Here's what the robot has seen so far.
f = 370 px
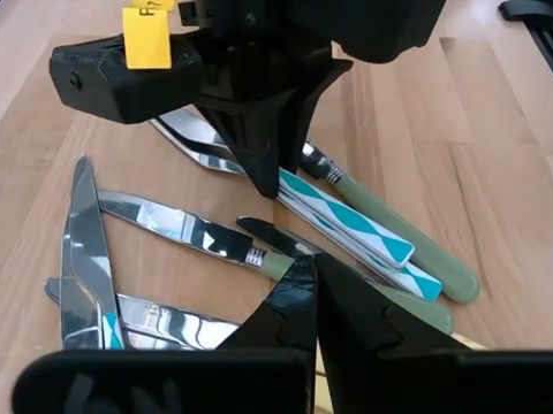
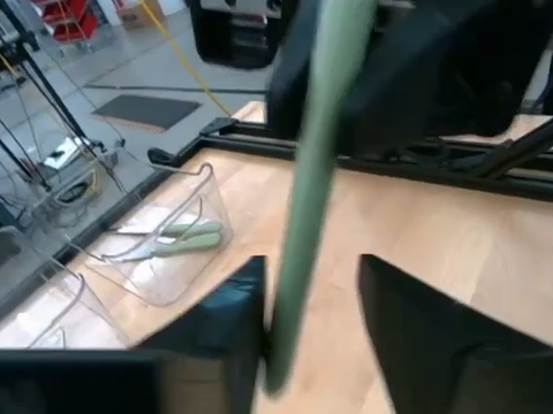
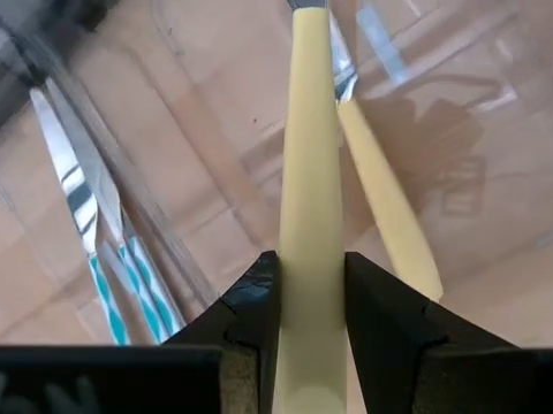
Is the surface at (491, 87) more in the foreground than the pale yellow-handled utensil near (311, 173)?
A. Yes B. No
B.
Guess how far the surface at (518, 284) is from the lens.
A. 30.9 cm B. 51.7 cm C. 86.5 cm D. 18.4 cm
D.
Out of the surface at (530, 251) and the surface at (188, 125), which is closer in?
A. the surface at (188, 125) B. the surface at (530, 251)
B.
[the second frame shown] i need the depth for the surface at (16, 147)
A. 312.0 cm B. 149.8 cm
A.
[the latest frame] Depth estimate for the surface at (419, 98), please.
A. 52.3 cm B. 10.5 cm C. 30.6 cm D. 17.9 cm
D.
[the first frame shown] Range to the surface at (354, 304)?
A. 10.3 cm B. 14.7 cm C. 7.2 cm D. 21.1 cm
C.
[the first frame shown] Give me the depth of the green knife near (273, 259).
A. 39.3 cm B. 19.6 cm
B.
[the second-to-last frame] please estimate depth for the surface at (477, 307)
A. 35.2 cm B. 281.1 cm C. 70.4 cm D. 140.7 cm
A.
